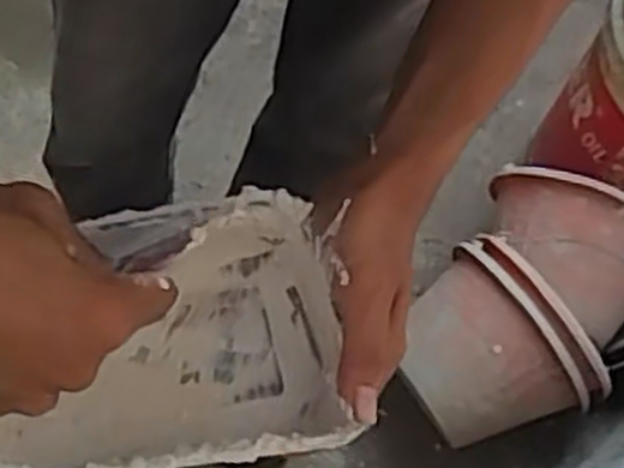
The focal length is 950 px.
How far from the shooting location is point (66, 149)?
81.5 cm

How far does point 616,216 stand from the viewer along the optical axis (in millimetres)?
1230

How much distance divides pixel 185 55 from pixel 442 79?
425 millimetres

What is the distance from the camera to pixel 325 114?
0.79 meters

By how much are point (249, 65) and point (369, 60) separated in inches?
32.69

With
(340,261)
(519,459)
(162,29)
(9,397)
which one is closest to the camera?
(9,397)

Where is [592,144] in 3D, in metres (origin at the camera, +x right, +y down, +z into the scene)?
(0.359, -0.116, 1.320)

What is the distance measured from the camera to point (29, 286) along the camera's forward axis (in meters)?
0.29

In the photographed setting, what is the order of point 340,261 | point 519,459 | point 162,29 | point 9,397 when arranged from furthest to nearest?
1. point 519,459
2. point 162,29
3. point 340,261
4. point 9,397

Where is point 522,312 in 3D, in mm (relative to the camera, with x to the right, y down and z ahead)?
(244, 93, 1177)

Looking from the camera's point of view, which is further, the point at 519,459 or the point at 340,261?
the point at 519,459

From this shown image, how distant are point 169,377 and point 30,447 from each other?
0.07m

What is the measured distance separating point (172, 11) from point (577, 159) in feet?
2.51

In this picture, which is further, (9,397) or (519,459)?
(519,459)

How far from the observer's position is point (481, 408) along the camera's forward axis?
1.18m

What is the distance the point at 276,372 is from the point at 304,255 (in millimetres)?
61

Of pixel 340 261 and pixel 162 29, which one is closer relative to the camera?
pixel 340 261

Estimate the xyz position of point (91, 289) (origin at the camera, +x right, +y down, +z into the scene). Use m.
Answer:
(-0.072, 0.018, 0.305)

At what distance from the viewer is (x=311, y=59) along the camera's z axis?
75.3 cm

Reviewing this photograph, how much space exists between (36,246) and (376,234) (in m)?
0.17

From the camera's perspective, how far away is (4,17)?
1515 mm

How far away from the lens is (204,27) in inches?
30.88

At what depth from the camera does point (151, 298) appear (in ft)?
1.09
